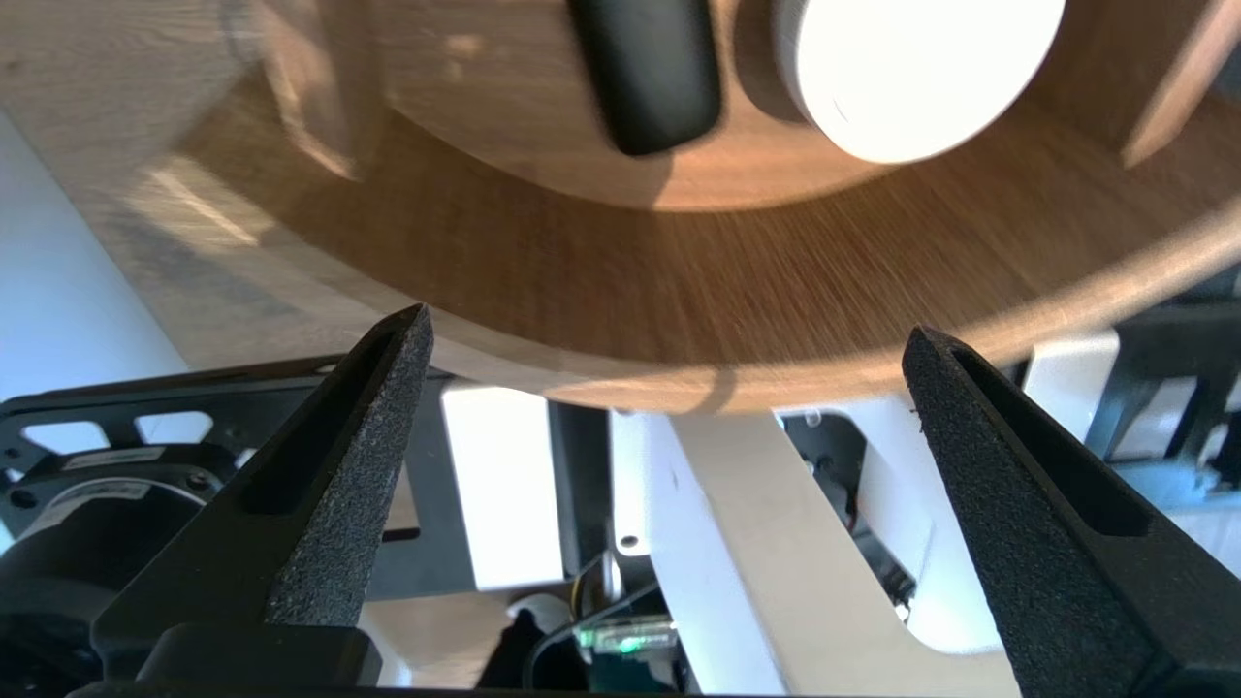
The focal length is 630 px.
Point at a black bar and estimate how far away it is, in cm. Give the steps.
Position in the image: (644, 79)
Edges: (590, 80), (717, 61)
Span in the image = sqrt((717 - 590)^2 + (80 - 61)^2) = 128 px
Physical span: about 4.6 cm
Distance = focal length * physical span / span in the image = 630 * 4.6 / 128 = 22.6 cm
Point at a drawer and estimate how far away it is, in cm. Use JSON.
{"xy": [678, 292], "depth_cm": 22.5}
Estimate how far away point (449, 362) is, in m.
0.179
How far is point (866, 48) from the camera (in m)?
0.182
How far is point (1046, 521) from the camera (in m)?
0.078
